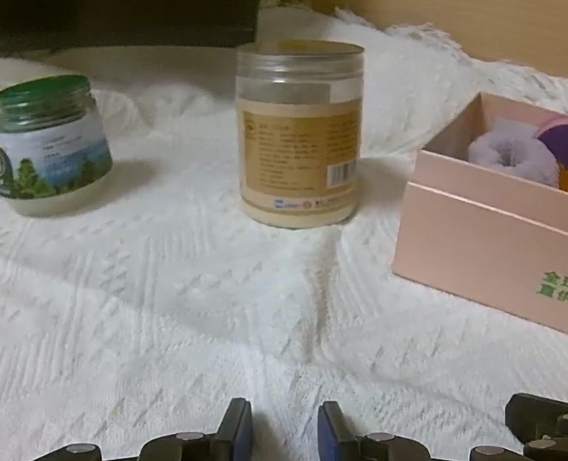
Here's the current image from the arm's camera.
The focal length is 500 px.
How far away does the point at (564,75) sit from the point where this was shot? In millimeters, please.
about 415 millimeters

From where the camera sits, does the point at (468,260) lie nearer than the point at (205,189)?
yes

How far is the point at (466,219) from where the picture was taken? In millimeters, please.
about 208 millimeters

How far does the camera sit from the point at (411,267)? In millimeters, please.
about 228 millimeters

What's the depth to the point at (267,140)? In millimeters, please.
about 269 millimeters

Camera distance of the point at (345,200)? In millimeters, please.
about 276 millimeters

